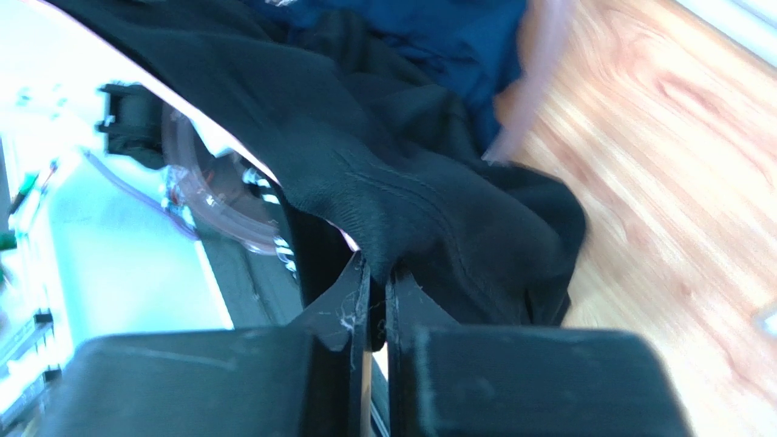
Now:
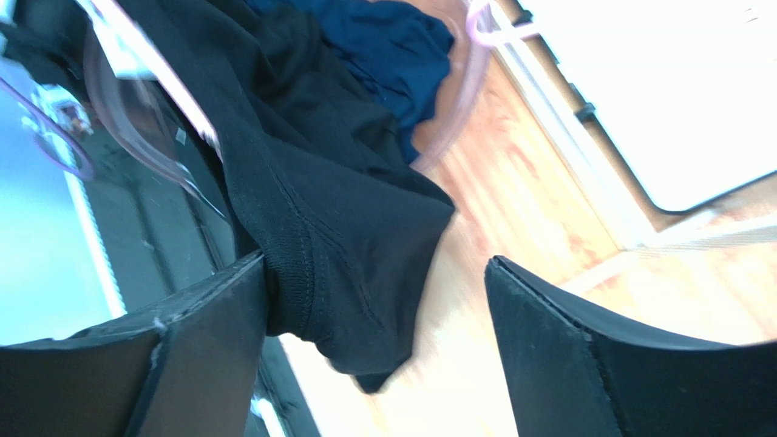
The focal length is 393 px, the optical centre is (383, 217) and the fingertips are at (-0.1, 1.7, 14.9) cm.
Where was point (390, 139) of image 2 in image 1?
[455, 125]
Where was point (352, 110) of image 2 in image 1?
[399, 104]
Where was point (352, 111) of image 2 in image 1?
[399, 106]
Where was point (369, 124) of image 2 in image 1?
[420, 116]
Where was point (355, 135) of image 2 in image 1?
[397, 138]
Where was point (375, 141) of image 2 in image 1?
[436, 134]
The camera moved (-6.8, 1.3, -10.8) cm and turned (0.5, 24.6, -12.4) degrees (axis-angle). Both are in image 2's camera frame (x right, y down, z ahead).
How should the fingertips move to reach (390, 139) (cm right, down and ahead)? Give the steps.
Same point in image 1: (455, 125)
Lens distortion: small
With the camera's turn undone = (455, 125) rotated by (-0.5, -24.6, 12.4) degrees = (303, 127)
Shift in x = 303 - 390 = -87 px
Pixels from centre = 303 - 383 = -80 px
Depth = (focal length · move right - pixels from centre · move ahead) / shift = (393 · (-6.8) - (-80) · (-10.8)) / (-87) = (-2672.4 - 864) / (-87) = -3536.4 / (-87) = 40.6 cm
Right of the camera = (x - centre x) · depth / focal length = (390 - 383) · 40.6 / 393 = 0.7 cm
Down from the camera = (y - centre y) · depth / focal length = (139 - 217) · 40.6 / 393 = -8.1 cm
From the fingertips = (right, down, depth) - fingertips = (0.7, -8.1, 40.6) - (-0.1, 1.7, 14.9) = (0.8, -9.8, 25.7) cm
Would closing now pinch that exact spot? no
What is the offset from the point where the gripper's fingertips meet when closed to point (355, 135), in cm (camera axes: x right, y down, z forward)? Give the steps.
Same point in image 1: (397, 138)
Lens distortion: small
With the camera's turn undone = (397, 138) rotated by (-0.5, -24.6, 12.4) degrees = (240, 122)
Shift in x = 240 - 355 = -115 px
Pixels from centre = 240 - 383 = -143 px
Depth = (focal length · move right - pixels from centre · move ahead) / shift = (393 · (-6.8) - (-143) · (-10.8)) / (-115) = (-2672.4 - 1544.4) / (-115) = -4216.8 / (-115) = 36.7 cm
Right of the camera = (x - centre x) · depth / focal length = (355 - 383) · 36.7 / 393 = -2.6 cm
Down from the camera = (y - centre y) · depth / focal length = (135 - 217) · 36.7 / 393 = -7.7 cm
From the fingertips = (right, down, depth) - fingertips = (-2.6, -7.7, 36.7) - (-0.1, 1.7, 14.9) = (-2.5, -9.4, 21.8) cm
Would closing now pinch that exact spot? no
